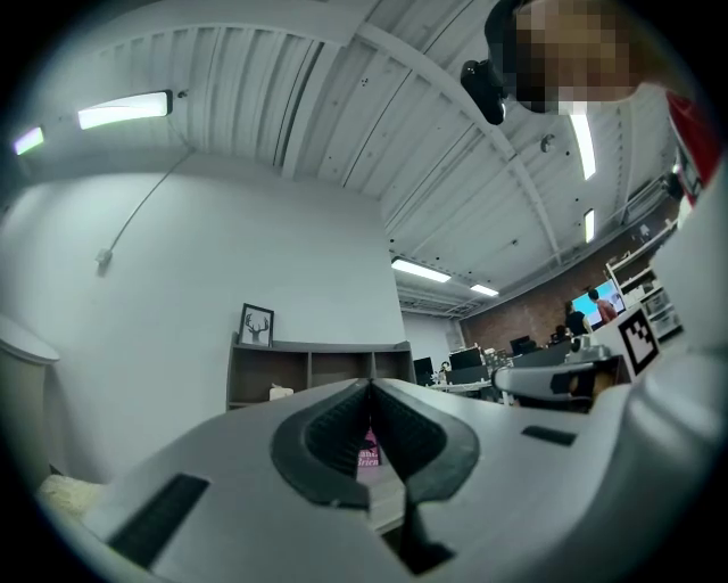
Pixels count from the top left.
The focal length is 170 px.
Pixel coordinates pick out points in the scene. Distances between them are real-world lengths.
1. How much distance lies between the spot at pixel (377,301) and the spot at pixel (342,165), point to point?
~1.362 metres
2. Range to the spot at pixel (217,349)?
~0.605 metres
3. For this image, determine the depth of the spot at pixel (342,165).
~1.456 metres
